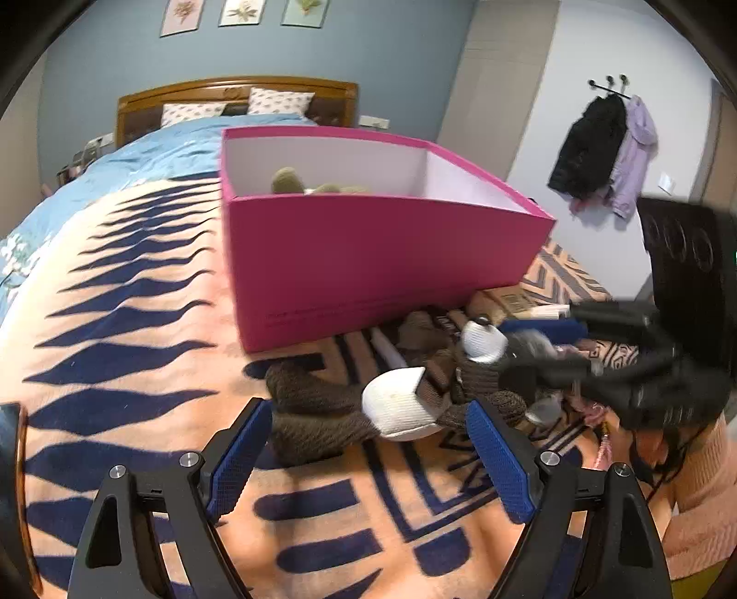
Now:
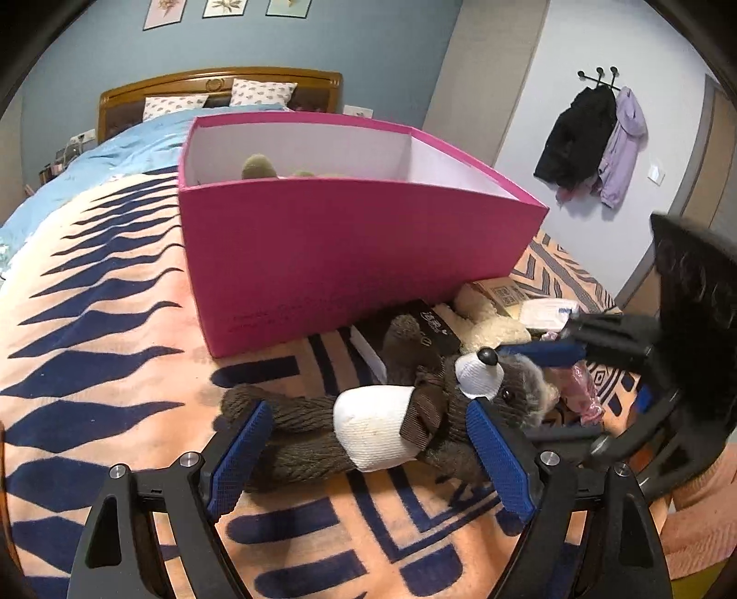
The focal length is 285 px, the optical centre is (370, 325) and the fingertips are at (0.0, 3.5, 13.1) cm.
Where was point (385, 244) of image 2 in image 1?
[404, 254]
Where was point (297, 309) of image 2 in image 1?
[325, 311]
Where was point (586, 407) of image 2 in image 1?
[589, 407]
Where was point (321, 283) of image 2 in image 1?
[346, 290]
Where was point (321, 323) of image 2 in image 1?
[347, 324]
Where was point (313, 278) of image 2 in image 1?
[340, 283]
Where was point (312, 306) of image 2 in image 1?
[339, 309]
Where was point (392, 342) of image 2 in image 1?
[408, 332]
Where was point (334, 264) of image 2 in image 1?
[359, 271]
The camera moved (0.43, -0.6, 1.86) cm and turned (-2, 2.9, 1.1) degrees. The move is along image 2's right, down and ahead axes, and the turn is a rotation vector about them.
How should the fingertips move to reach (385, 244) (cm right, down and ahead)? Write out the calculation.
In image 1: (404, 254)
Lens distortion: small
With the camera's turn undone = (404, 254) rotated by (2, -2.9, -1.1) degrees = (388, 243)
Parallax in x = 388 - 385 = 3 px, too small to triangulate
Depth ≈ 15.2 cm
Right of the camera ≈ 0.8 cm
Down from the camera ≈ -4.5 cm
From the fingertips = (right, down, depth) - fingertips = (0.8, -4.5, 15.2) - (0.0, 3.5, 13.1) = (0.8, -8.0, 2.1) cm
Would closing now pinch that exact spot? no
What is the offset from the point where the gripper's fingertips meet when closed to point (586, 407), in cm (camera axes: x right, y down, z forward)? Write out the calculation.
In image 1: (589, 407)
Lens distortion: too large to triangulate
Depth ≈ 17.0 cm
Right of the camera ≈ 17.0 cm
Down from the camera ≈ 6.4 cm
From the fingertips = (right, down, depth) - fingertips = (17.0, 6.4, 17.0) - (0.0, 3.5, 13.1) = (17.0, 2.9, 3.9) cm
Would closing now pinch that exact spot? no
